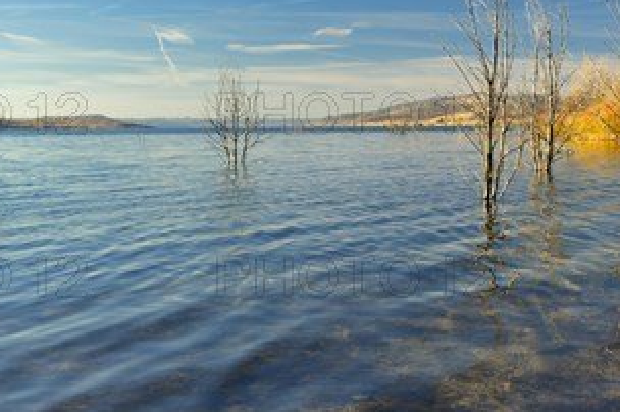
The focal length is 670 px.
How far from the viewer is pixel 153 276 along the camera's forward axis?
38.0 ft

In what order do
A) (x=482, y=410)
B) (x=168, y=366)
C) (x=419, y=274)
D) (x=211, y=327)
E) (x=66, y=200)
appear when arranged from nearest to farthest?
(x=482, y=410) → (x=168, y=366) → (x=211, y=327) → (x=419, y=274) → (x=66, y=200)

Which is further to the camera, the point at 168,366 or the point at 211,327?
the point at 211,327

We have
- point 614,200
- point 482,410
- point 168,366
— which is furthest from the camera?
point 614,200

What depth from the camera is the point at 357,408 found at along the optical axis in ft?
19.1

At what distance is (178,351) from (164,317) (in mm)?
1510

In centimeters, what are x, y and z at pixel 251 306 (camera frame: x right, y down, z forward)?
(-74, 135, 941)

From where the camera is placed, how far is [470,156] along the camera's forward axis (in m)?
45.1

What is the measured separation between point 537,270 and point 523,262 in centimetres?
70

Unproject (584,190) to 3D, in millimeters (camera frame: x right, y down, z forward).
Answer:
(9283, -490, 21717)

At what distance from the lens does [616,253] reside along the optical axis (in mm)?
11516

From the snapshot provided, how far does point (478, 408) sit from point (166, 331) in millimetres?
4192

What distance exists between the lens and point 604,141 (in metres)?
47.4

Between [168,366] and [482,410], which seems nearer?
[482,410]

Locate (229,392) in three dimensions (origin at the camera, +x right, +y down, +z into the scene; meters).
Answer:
(-0.70, 1.69, 6.41)

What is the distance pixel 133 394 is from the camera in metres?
6.49

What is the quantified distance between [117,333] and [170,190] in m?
18.3

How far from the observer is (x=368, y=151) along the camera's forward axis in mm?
53524

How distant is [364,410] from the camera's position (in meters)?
5.76

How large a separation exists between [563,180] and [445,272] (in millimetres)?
16504

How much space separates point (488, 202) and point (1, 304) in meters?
11.6

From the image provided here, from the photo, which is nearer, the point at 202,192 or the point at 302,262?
the point at 302,262

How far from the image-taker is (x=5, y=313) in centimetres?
971
